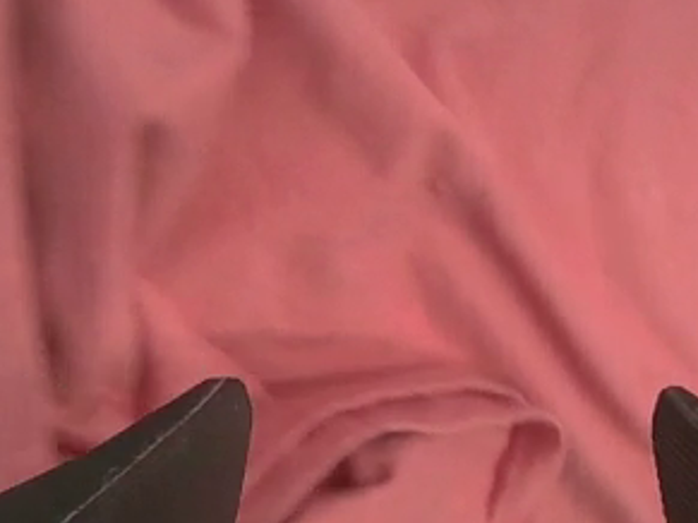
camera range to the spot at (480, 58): 282 mm
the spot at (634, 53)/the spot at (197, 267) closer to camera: The spot at (197, 267)
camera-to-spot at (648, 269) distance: 334 mm
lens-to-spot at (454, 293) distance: 290 mm
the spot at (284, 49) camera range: 250 mm
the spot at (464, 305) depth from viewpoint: 293 mm
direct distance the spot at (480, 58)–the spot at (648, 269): 107 mm
